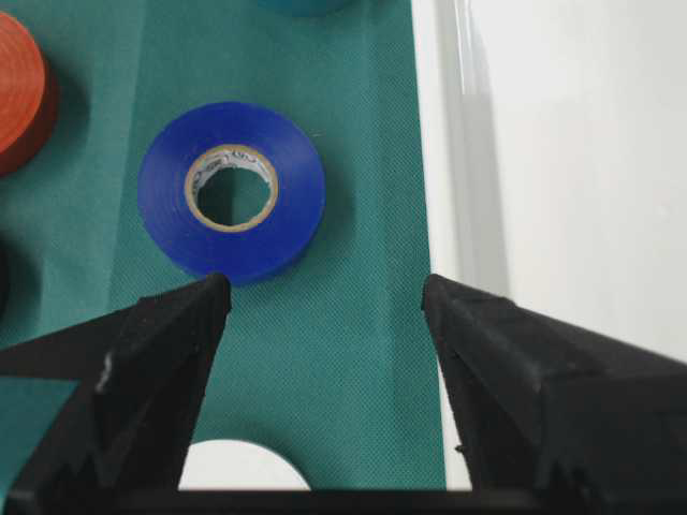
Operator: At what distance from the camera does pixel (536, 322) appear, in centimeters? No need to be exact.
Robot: ~11 cm.
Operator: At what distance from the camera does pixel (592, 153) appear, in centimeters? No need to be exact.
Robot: ~31 cm.
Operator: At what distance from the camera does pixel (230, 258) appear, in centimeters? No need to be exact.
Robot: ~27 cm.
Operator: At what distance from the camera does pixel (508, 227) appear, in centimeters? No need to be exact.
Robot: ~30 cm.
